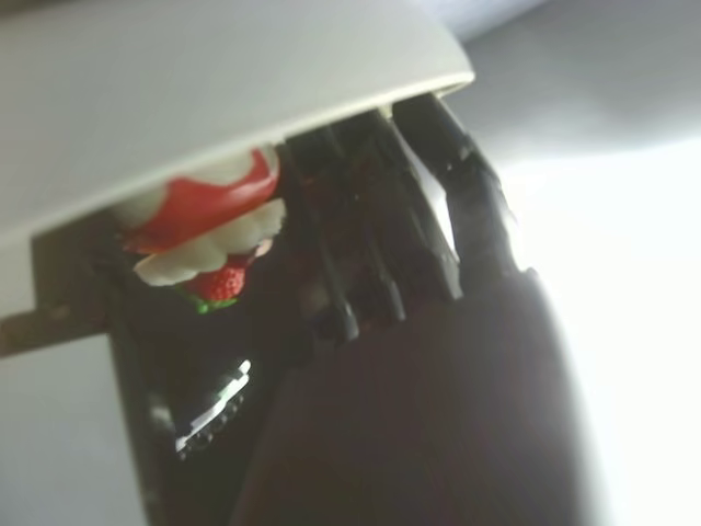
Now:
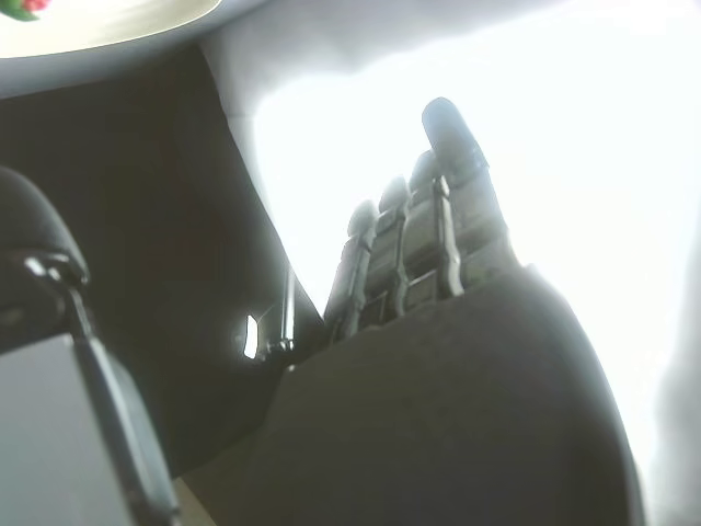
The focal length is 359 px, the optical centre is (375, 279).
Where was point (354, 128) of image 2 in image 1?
[614, 229]
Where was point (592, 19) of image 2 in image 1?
out of view
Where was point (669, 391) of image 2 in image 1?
out of view
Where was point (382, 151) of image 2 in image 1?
[677, 272]
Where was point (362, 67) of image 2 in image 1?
[656, 135]
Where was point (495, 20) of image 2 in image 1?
out of view
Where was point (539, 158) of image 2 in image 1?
out of view
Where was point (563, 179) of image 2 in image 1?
out of view
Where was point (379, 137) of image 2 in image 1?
[675, 250]
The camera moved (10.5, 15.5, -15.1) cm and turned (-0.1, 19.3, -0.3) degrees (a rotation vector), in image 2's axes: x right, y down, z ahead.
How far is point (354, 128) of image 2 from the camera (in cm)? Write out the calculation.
Same point in image 1: (614, 229)
Lens distortion: small
Corrected for the turn = (614, 229) rotated by (0.1, -19.3, 0.3) degrees = (467, 236)
Disparity in x = 467 − 354 = 113 px
Pixels from centre = 467 − 375 = 92 px
Depth = (focal length × move right − pixels from centre × move ahead) ÷ disparity = (359 × 10.5 − 92 × (-15.1)) ÷ 113 = (3769.5 − (-1389.2)) ÷ 113 = 5158.7 ÷ 113 = 45.7 cm
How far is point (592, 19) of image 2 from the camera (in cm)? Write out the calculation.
Same point in image 1: out of view, so can't triangulate
Depth ≈ 28.0 cm
